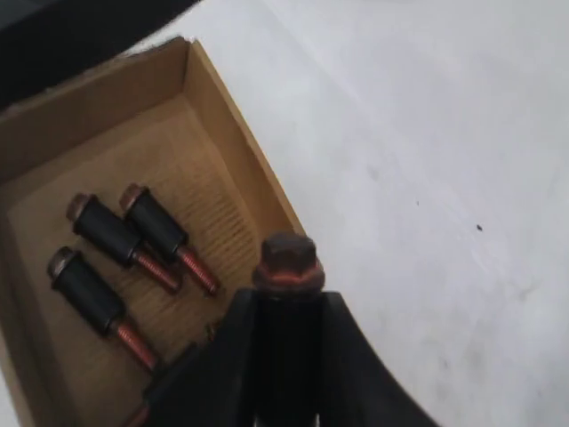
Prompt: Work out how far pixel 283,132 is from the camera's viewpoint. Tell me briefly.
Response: That's 35.0 centimetres.

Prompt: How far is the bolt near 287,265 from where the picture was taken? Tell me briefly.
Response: About 10.6 centimetres from the camera.

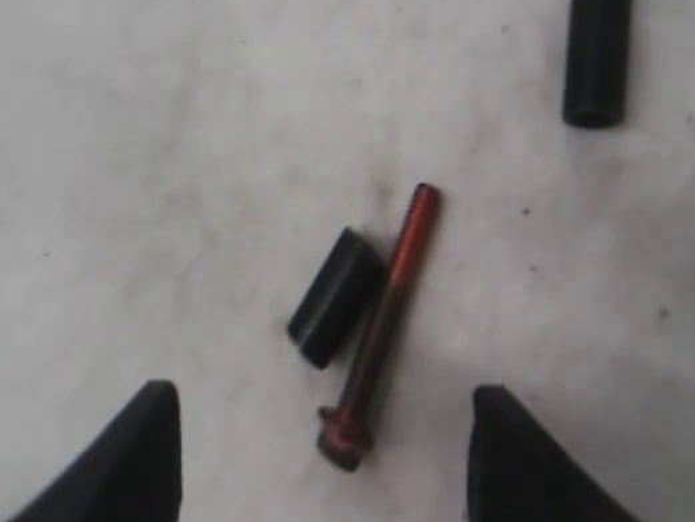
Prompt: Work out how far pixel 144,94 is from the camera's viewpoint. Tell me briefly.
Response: That's 23.7 centimetres.

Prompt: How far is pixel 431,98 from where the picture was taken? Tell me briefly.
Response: About 20.9 centimetres from the camera.

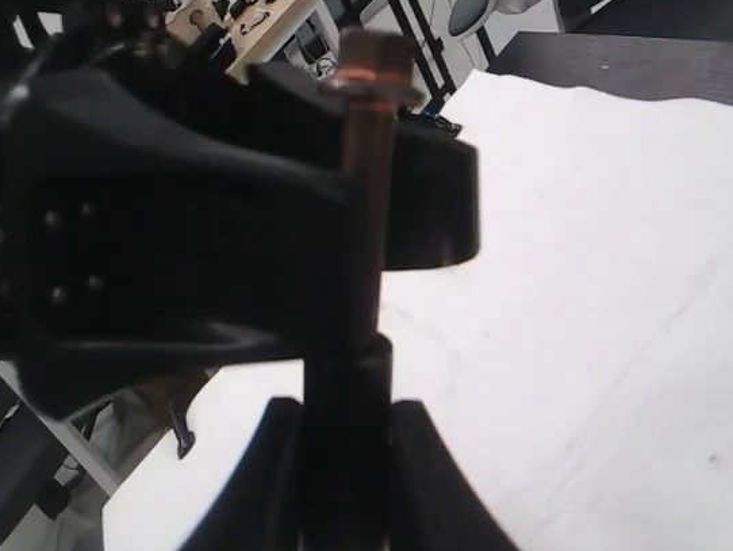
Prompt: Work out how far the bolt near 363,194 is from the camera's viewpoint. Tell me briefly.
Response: That's 10.7 centimetres.

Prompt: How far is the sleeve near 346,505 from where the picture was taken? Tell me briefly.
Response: About 10.8 centimetres from the camera.

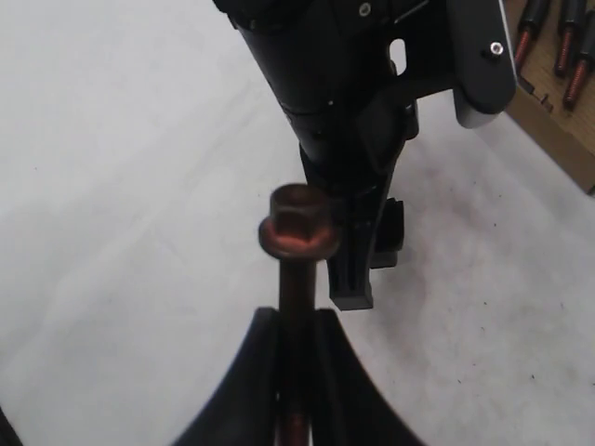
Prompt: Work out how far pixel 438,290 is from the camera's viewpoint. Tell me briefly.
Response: That's 31.1 centimetres.

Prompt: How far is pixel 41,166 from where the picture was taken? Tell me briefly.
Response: About 40.0 centimetres from the camera.

